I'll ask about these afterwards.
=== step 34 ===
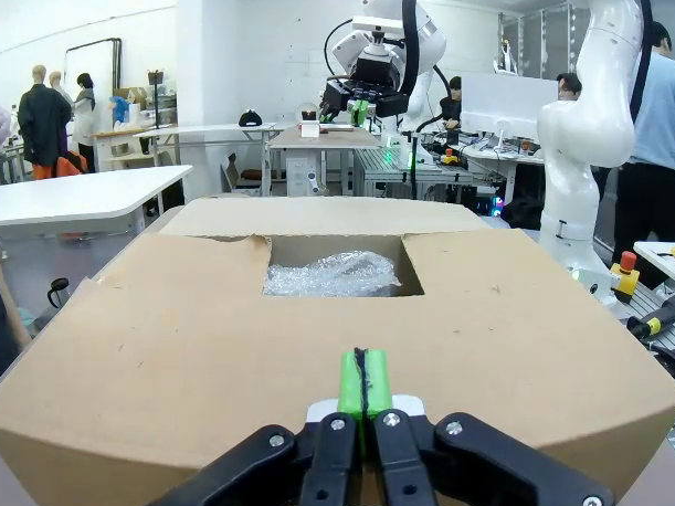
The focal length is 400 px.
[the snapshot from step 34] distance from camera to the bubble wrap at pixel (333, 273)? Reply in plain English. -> 301 millimetres or so.
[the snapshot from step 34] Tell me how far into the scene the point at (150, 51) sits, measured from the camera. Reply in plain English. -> That's 4876 millimetres.
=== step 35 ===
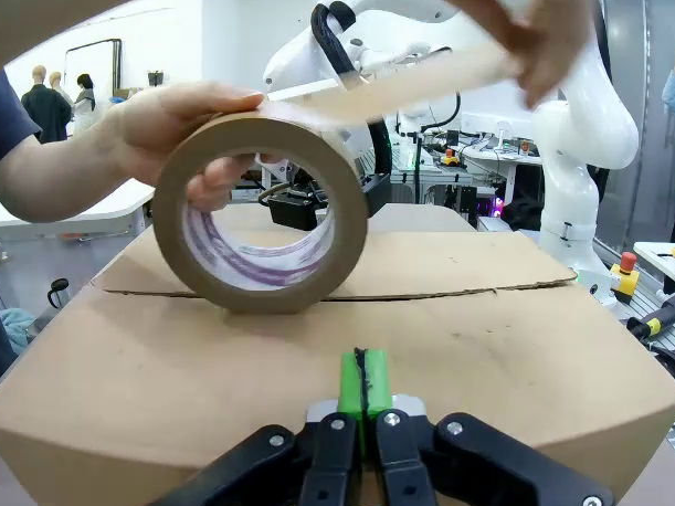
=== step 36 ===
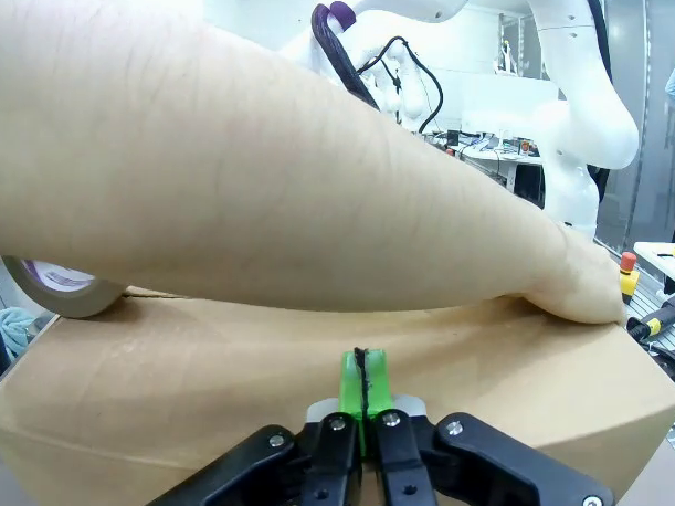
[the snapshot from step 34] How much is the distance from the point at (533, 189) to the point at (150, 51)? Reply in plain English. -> Approximately 5342 millimetres.
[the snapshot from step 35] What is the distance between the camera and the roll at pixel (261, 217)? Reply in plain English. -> I'd estimate 747 millimetres.
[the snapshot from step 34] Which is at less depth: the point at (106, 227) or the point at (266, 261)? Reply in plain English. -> That would be the point at (266, 261).
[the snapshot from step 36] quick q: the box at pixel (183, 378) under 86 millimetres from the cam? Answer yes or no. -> No
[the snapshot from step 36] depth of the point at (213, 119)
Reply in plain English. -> It's about 104 millimetres away.
